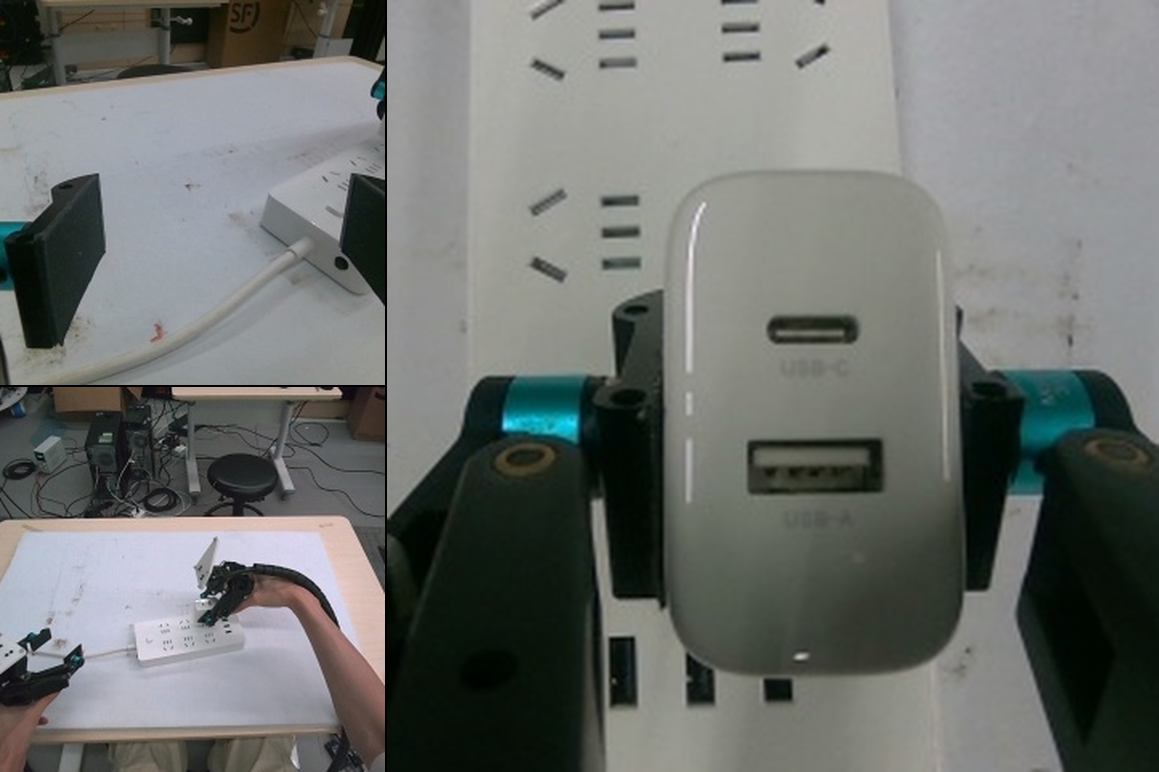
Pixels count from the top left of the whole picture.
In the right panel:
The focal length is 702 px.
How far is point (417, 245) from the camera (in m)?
0.168
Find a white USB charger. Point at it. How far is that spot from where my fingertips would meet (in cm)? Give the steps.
Where the fingertips would meet: pixel (779, 425), depth ≈ 11.2 cm
White USB charger: pixel (810, 423), depth ≈ 8.0 cm
Forward = object depth − fingertip depth = 8.0 − 11.2 = -3.2 cm
Right of the fingertips ≈ 0.1 cm
Down from the fingertips ≈ -0.2 cm
Total distance = √(forward² + right² + down²) = √((-3.2)² + 0.1² + (-0.2)²) = 3.2 cm
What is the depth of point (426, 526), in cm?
7.7
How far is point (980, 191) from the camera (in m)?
0.167
